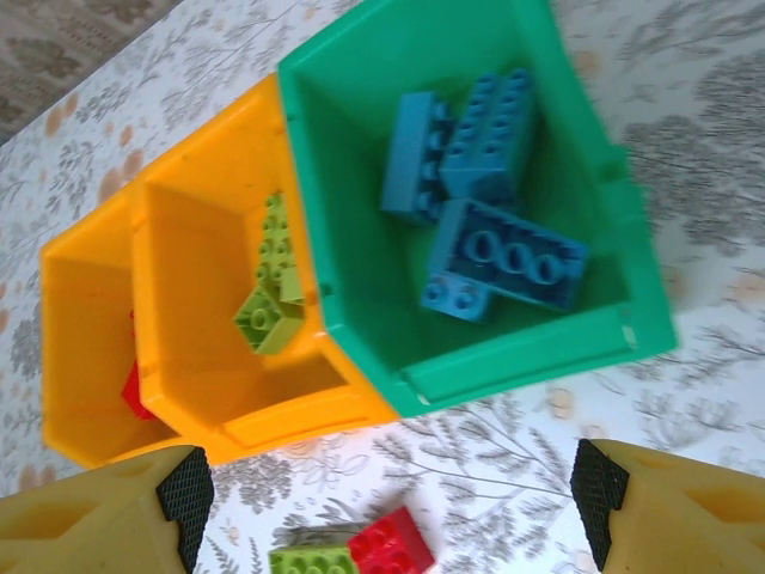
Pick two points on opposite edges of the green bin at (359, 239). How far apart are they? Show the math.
Real size ≈ 12.3 cm
Opposite edges: (308, 228), (622, 150)
Size in pixels = √((622 - 308)² + (228 - 150)²) = 324 px
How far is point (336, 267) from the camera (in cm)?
19.5
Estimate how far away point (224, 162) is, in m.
0.279
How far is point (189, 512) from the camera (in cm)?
8.5
